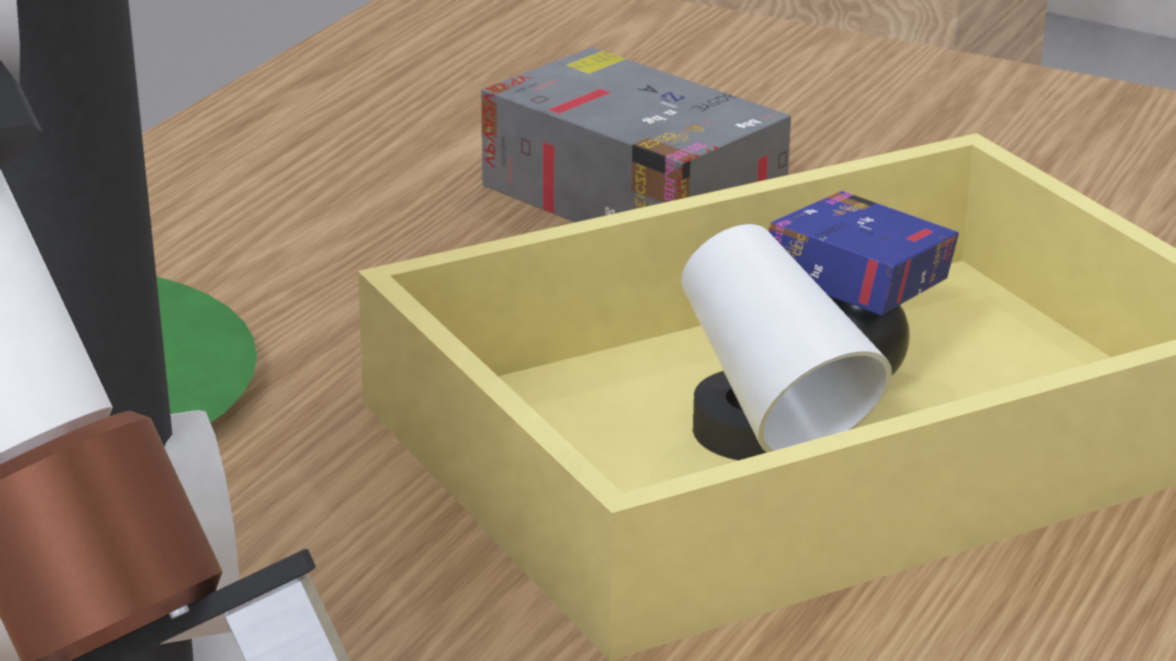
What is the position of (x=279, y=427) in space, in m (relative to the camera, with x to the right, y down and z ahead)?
(-0.155, 0.049, 1.272)

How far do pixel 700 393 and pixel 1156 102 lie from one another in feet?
1.788

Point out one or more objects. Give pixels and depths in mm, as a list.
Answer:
- box (866,251): 1252 mm

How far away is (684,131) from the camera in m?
1.451

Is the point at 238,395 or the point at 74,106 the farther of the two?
the point at 238,395

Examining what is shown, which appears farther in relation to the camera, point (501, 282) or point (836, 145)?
point (836, 145)

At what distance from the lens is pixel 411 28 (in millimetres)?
1774

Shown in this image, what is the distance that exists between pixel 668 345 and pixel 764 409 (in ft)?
0.575

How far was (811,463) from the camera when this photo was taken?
110.3 cm

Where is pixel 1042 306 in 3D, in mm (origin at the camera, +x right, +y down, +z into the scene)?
(249, -13, 1384)

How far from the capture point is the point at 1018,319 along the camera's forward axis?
1378 mm

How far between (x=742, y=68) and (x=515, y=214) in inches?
11.03

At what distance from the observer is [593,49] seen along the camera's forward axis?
1.567 meters

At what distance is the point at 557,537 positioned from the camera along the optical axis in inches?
43.88

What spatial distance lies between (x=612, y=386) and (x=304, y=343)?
0.563 feet

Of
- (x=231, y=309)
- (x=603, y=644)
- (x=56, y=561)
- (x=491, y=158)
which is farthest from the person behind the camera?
(x=491, y=158)

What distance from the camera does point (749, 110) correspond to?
1.480 m

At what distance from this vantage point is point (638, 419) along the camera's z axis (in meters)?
1.277
